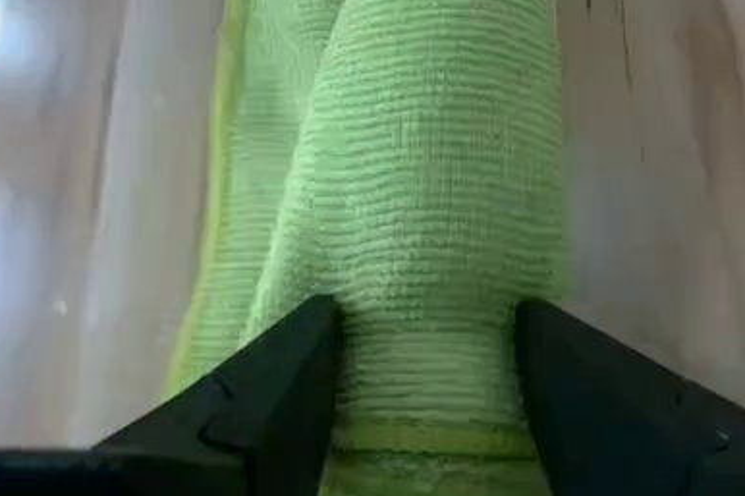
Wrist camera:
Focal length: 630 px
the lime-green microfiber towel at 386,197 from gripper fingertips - 2.5 cm.
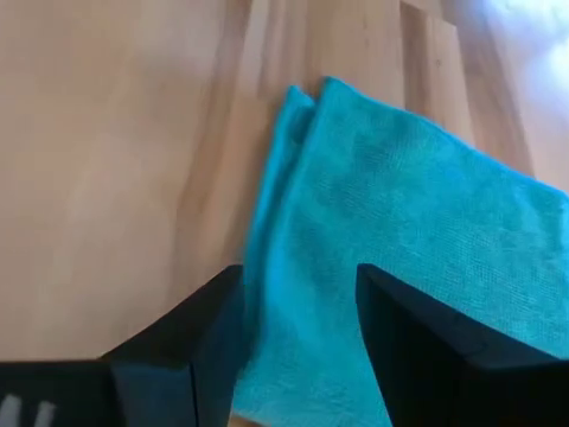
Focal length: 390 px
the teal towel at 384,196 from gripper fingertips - 7.4 cm.
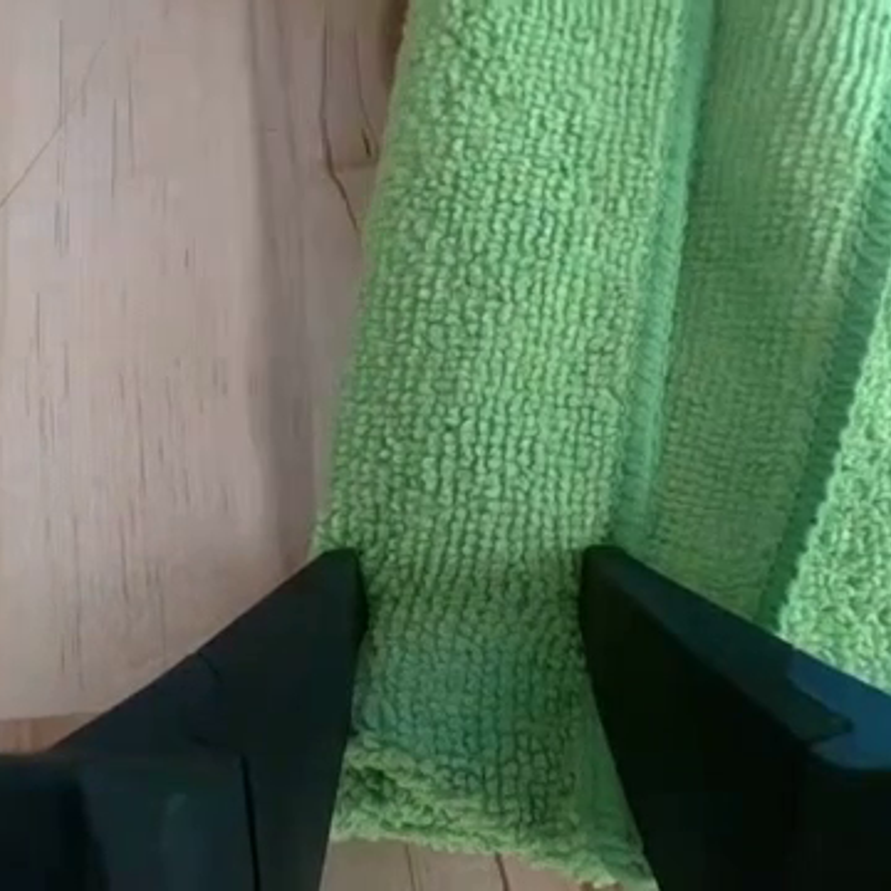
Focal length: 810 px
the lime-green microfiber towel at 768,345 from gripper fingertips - 5.2 cm.
